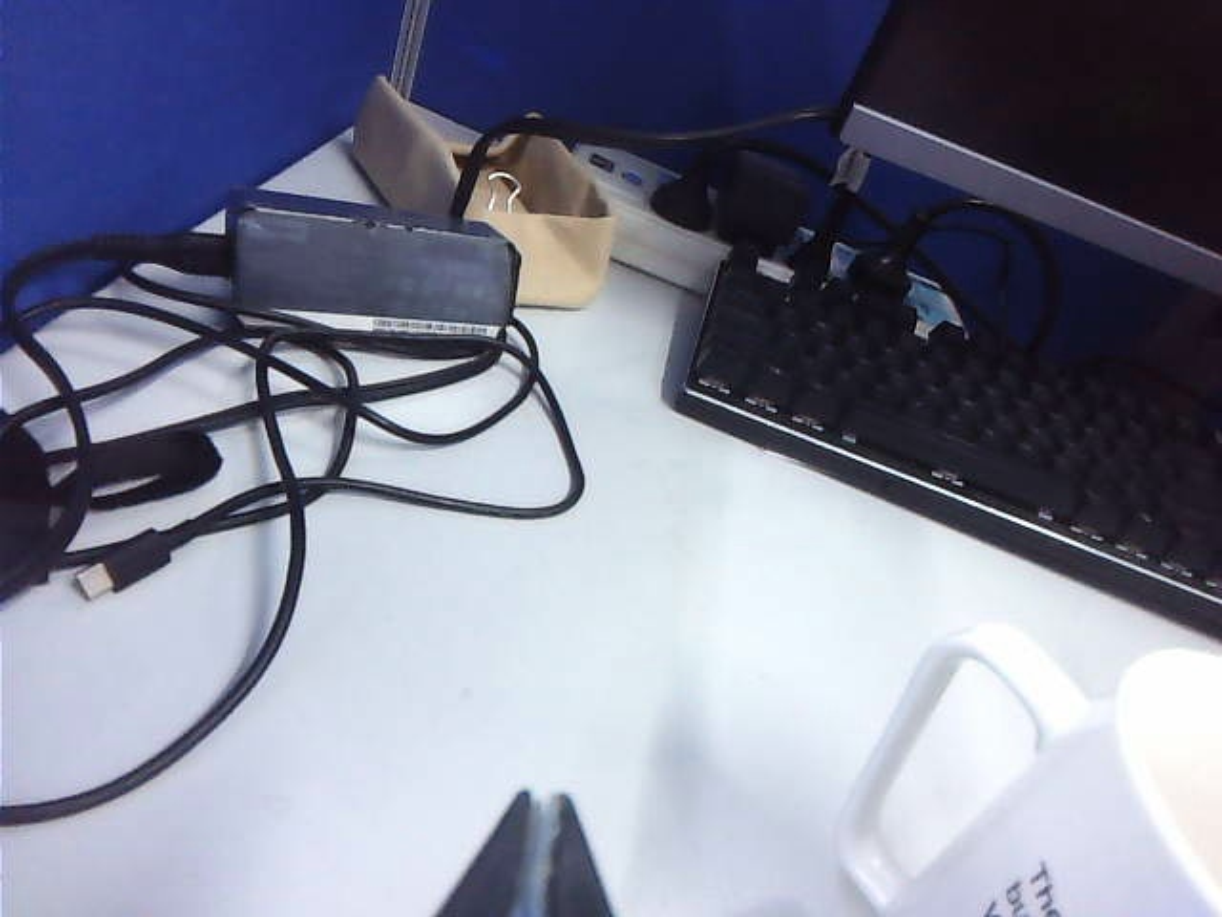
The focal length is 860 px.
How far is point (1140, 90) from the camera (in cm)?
36.1
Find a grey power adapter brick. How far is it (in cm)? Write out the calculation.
Position in the image: (373, 268)
Edge pixels: (232, 249), (516, 288)
Apparent size = √((516 − 232)² + (288 − 249)²) = 287 px
Real size ≈ 11.1 cm
Depth = focal length × real size ÷ apparent size = 860 × 11.1 ÷ 287 = 33.3 cm
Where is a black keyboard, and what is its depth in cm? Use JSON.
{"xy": [955, 430], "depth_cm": 42.2}
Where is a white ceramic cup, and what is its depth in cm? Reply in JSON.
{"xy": [1070, 805], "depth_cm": 15.0}
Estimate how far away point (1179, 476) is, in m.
0.454
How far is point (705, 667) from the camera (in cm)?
29.6
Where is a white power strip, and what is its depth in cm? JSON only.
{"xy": [655, 234], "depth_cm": 50.1}
